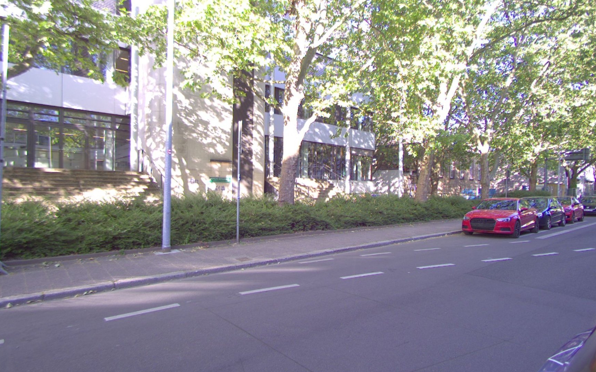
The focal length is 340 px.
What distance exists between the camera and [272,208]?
439 inches

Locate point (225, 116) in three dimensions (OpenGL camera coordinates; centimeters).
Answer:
(-388, 358, -1816)

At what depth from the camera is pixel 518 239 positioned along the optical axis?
11.7 m

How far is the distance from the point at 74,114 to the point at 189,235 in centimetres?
1847

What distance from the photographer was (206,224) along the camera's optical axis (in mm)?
8897

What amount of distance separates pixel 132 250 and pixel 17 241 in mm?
2083

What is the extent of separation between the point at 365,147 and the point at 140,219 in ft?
93.4

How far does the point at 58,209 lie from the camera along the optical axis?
25.6 ft

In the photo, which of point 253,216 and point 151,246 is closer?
point 151,246

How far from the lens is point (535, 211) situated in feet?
45.2

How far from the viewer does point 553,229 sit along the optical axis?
1472 cm

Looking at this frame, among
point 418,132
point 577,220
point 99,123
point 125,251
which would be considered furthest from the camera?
point 99,123

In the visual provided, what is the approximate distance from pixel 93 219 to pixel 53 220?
775 mm

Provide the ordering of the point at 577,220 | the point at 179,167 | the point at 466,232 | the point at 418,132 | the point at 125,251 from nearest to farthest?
the point at 125,251 < the point at 466,232 < the point at 418,132 < the point at 179,167 < the point at 577,220

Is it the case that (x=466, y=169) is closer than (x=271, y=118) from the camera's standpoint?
No

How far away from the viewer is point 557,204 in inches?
632

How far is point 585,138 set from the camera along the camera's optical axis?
3748 cm

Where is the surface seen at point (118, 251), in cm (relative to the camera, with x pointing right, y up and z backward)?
(-394, -137, -731)

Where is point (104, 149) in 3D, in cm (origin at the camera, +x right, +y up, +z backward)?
(-1129, 206, -1949)

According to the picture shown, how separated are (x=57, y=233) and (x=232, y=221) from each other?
4073 millimetres

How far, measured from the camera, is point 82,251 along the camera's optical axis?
22.8 feet

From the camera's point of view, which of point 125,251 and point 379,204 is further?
point 379,204

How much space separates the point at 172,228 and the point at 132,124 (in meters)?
9.43
